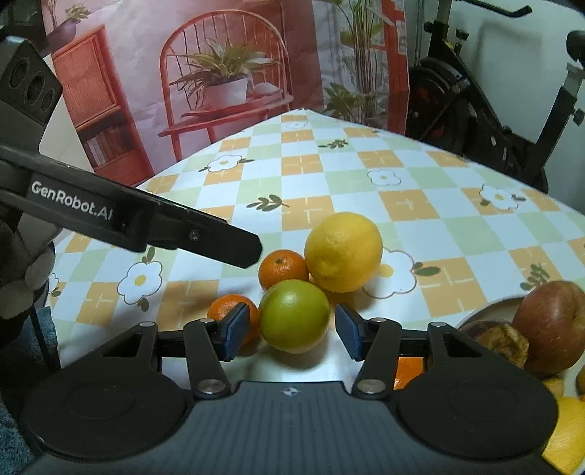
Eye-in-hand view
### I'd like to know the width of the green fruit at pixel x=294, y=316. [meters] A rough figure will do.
0.04 meters

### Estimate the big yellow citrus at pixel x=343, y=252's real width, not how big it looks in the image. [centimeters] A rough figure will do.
6 centimeters

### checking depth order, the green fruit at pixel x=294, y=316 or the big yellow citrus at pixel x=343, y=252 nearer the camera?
the green fruit

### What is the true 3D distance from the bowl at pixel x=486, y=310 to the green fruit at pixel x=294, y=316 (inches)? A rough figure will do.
5 inches

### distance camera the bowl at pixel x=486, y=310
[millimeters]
141 millimeters

